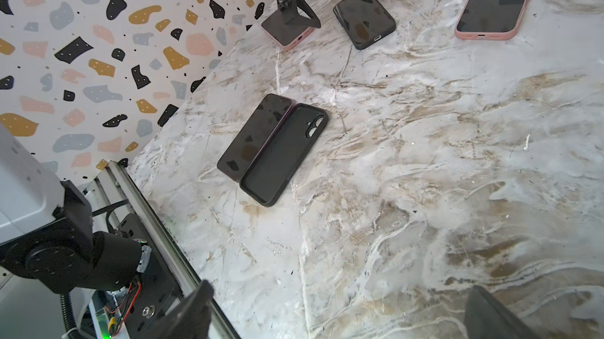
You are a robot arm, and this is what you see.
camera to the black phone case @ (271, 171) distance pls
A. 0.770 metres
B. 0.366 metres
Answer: B. 0.366 metres
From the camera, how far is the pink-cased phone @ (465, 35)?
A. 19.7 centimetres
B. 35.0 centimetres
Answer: B. 35.0 centimetres
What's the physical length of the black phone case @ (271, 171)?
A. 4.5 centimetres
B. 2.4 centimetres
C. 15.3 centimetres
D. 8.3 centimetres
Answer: C. 15.3 centimetres
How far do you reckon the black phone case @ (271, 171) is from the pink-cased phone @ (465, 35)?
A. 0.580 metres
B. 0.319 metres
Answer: B. 0.319 metres
